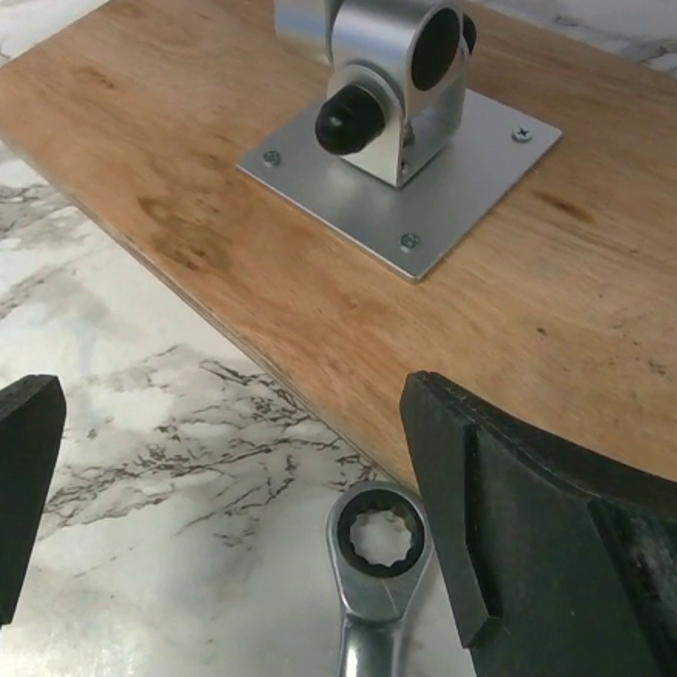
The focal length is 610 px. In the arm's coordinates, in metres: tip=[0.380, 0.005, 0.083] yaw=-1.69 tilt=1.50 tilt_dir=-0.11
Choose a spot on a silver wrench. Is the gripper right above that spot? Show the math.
Silver wrench: pixel (377, 592)
Spot straight below the gripper: (267, 487)
Gap right in the picture ≈ 0.032 m
Gap up in the picture ≈ -0.035 m
Picture right, in the arm's axes = (cos(yaw), sin(yaw)) = (cos(-1.69), sin(-1.69)) = (-0.119, -0.993)
Picture up, in the arm's axes = (-sin(yaw), cos(yaw)) = (0.993, -0.119)
Move = gap right · picture right + gap up · picture up = 0.032 · (-0.119, -0.993) + (-0.035) · (0.993, -0.119) = (-0.039, -0.028) m
New position = tip + move = (0.380, 0.005) + (-0.039, -0.028) = (0.341, -0.023) m
Length of the move = √((-0.039)² + (-0.028)²) = 0.048 m
Lined up (within 0.02 m)? 0.048 ≥ 0.02, so no
